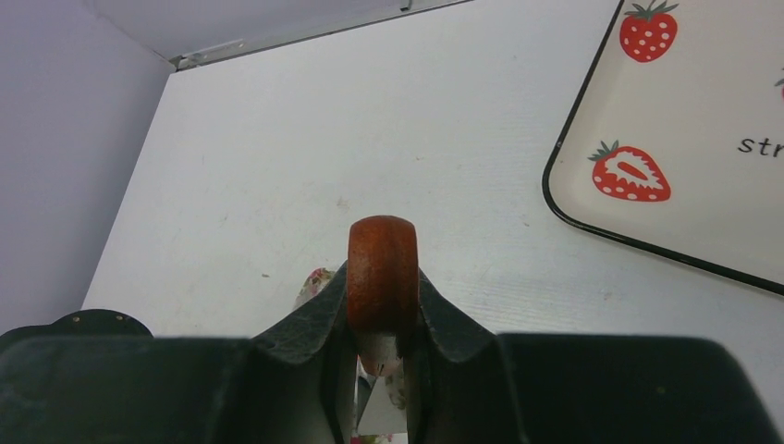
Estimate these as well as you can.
Give me the range from the camera to the wooden roller. (in cm) around 8.8 cm
How wide must the gripper open to fit around the wooden roller? (in cm) around 1.6 cm
What's the length of the vector from the white strawberry tray at <665, 171> to the wooden roller at <382, 268>? (in cm) around 32.2 cm
